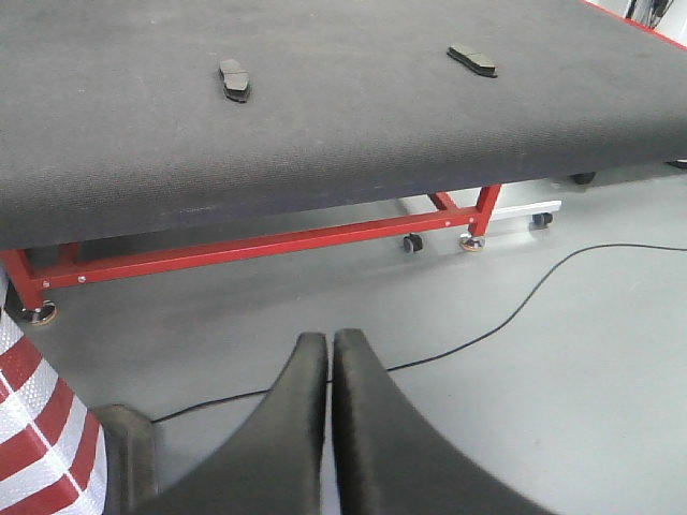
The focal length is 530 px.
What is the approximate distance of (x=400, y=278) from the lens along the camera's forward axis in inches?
55.68

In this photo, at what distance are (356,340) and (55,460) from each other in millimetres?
868

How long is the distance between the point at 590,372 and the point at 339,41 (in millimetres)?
1058

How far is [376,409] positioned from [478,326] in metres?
1.451

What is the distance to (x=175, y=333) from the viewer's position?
138.5 centimetres

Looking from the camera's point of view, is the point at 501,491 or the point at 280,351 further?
the point at 280,351

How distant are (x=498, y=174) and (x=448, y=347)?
654mm

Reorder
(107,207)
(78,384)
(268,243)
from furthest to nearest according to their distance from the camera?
1. (268,243)
2. (78,384)
3. (107,207)

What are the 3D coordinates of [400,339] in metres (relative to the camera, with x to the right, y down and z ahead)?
(0.176, 0.243, 1.251)

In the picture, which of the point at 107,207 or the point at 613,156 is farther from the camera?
the point at 613,156

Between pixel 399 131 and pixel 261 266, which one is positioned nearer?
pixel 399 131

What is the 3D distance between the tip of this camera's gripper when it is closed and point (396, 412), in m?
0.039

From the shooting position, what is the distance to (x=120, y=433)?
1114 millimetres

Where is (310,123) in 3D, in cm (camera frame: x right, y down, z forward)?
(-2.0, -14.2, 66.2)

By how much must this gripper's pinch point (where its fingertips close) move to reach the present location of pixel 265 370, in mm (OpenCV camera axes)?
(-134, 264, 1044)

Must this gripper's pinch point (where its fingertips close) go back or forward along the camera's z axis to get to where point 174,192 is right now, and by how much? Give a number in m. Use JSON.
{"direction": "forward", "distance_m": 0.458}

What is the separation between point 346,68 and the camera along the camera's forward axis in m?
0.788

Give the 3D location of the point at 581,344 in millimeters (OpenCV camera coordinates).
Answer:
(685, 290, 1429)

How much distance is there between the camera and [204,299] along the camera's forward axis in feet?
4.864

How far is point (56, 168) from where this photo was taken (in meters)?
0.560

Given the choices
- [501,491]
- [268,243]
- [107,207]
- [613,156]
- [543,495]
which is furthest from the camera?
[268,243]

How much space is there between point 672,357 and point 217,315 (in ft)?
4.007

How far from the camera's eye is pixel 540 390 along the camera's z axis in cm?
131.1

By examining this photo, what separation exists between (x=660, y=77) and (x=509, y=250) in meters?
0.938

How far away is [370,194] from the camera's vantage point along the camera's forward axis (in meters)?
0.483

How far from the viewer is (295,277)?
139.5 cm

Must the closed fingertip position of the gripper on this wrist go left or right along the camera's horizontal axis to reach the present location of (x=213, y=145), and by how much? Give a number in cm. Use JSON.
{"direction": "left", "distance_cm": 13.2}
